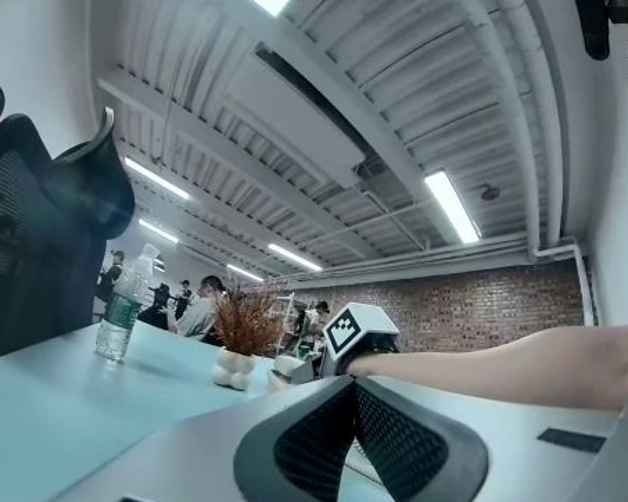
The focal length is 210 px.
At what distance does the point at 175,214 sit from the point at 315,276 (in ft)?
11.695

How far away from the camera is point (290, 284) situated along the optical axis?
5748 mm

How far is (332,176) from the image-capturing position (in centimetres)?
234.9

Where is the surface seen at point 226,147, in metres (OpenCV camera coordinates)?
(-1.162, -1.340, 2.617)

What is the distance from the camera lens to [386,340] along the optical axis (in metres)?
0.267

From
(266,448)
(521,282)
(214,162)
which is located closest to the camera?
(266,448)

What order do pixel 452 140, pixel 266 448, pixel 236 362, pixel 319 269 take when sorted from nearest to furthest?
pixel 266 448
pixel 236 362
pixel 452 140
pixel 319 269

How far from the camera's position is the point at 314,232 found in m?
4.208

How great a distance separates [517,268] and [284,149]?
3.473 meters

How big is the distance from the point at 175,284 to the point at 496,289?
21.260 ft

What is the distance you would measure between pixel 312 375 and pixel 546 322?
3.250m

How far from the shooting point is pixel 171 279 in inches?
186.28

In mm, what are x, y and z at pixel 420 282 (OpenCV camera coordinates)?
(1886, 541, 3361)

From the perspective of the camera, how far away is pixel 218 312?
44.8 centimetres

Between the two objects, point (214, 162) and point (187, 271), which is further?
point (187, 271)

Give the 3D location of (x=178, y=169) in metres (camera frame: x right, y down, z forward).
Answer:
(-2.446, -1.453, 3.484)

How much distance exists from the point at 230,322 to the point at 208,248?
5.380 m

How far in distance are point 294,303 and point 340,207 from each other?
2986 millimetres

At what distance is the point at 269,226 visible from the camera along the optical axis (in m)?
4.538

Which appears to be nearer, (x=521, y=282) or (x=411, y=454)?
(x=411, y=454)

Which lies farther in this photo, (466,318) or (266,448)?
(466,318)

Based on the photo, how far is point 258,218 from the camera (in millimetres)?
4353

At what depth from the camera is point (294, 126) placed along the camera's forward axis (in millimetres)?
1907
